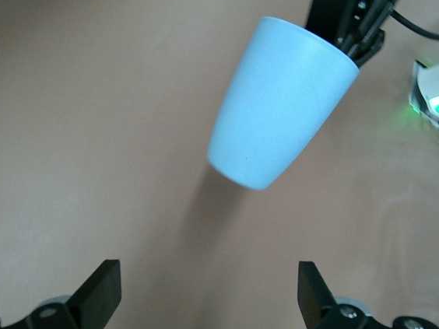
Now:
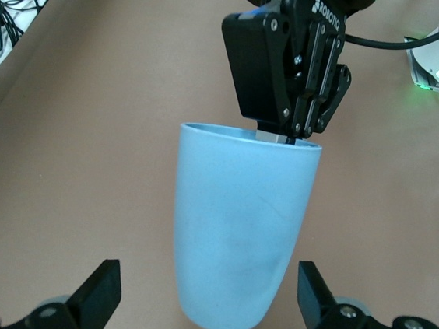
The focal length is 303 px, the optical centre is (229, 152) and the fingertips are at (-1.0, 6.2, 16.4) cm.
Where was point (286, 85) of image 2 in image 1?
[348, 19]
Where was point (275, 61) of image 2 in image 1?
out of view
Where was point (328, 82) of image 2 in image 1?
[370, 37]
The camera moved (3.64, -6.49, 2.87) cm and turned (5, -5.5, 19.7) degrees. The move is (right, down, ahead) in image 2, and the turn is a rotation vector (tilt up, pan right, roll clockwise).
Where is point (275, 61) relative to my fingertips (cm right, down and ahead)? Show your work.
In image 1: out of view, so can't triangulate
Depth by eye ~ 19.8 cm
Right of the camera = (x - centre x) * depth / focal length = (275 - 229) * 19.8 / 303 = 3.0 cm
Down from the camera = (y - centre y) * depth / focal length = (61 - 152) * 19.8 / 303 = -5.9 cm
Offset = (right, down, depth) - fingertips = (3.0, -5.9, 19.8) - (-1.0, 6.2, 16.4) = (4.0, -12.1, 3.4) cm
Would closing now pinch that exact spot? no
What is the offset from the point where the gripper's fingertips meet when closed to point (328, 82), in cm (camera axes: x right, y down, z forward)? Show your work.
In image 1: (370, 37)
Lens distortion: small
With the camera's turn undone = (370, 37) rotated by (-5, 5.5, -19.7) degrees = (357, 16)
Parallax in y = 16 - 82 = -66 px
Pixels from centre = 16 - 152 = -136 px
Depth = (focal length * move down - pixels from centre * move ahead) / parallax = (303 * (-6.49) - (-136) * 2.87) / (-66) = (-1966.47 - (-390.32)) / (-66) = -1576.15 / (-66) = 23.9 cm
Right of the camera = (x - centre x) * depth / focal length = (328 - 229) * 23.9 / 303 = 7.8 cm
Down from the camera = (y - centre y) * depth / focal length = (82 - 152) * 23.9 / 303 = -5.5 cm
Offset = (right, down, depth) - fingertips = (7.8, -5.5, 23.9) - (-1.0, 6.2, 16.4) = (8.8, -11.7, 7.5) cm
Would closing now pinch that exact spot? no
